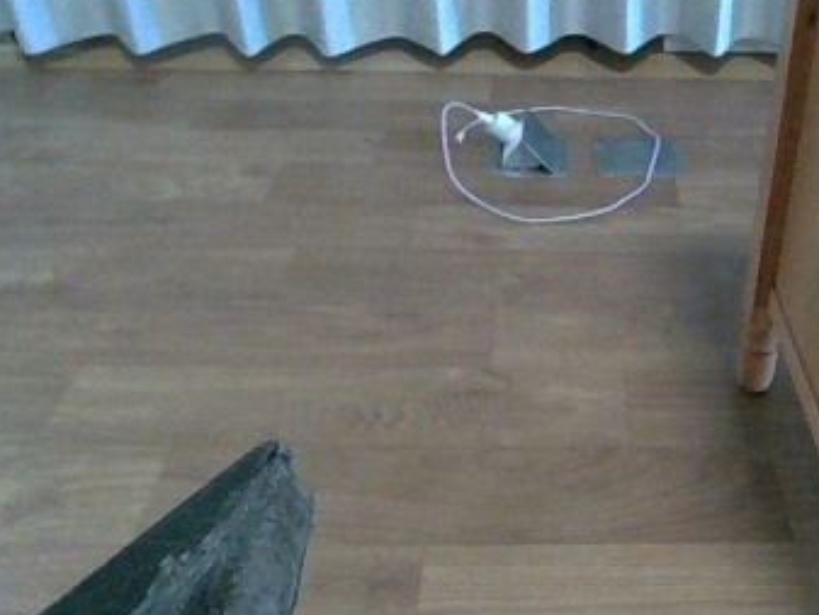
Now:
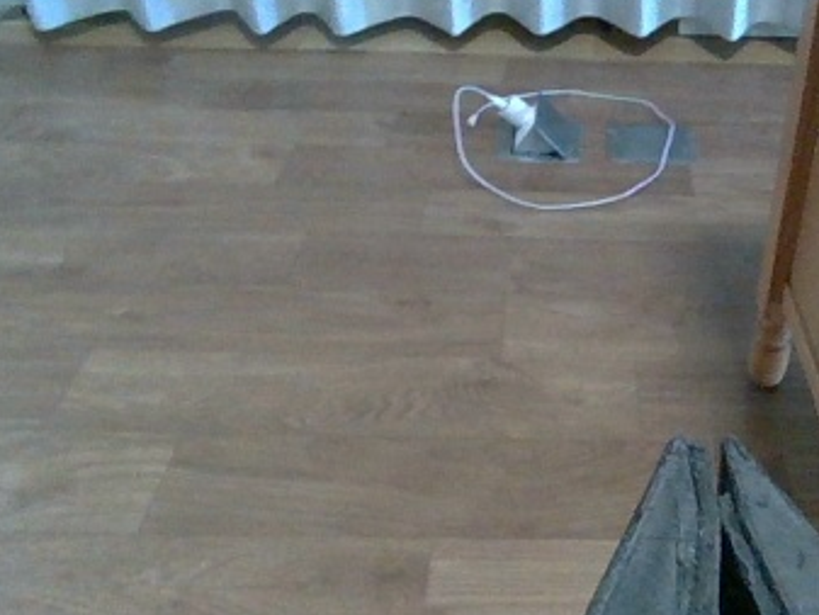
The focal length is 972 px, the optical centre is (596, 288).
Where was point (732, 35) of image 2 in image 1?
[717, 51]
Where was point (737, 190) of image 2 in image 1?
[723, 202]
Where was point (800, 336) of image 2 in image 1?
[786, 341]
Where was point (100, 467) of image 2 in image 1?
[91, 481]
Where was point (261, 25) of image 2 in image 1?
[249, 47]
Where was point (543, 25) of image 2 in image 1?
[529, 44]
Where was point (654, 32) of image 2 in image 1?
[640, 49]
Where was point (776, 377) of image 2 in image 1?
[764, 382]
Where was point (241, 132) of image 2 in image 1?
[231, 151]
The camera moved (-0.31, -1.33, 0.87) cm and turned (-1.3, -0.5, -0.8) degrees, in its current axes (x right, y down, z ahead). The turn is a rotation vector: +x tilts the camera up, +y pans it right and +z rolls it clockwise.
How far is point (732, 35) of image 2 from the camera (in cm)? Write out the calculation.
Match in image 1: (717, 51)
Lens distortion: small
With the camera's turn undone = (717, 51) rotated by (1.3, 0.5, 0.8) degrees = (730, 29)
Shift in y = 29 - 35 = -6 px, too small to triangulate
Depth by eye ~ 156.0 cm
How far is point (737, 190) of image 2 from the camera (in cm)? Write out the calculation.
Match in image 1: (723, 202)
Lens distortion: small
With the camera's turn undone = (723, 202) rotated by (1.3, 0.5, 0.8) degrees = (733, 181)
Shift in y = 181 - 190 = -9 px, too small to triangulate
Depth by eye ~ 125.5 cm
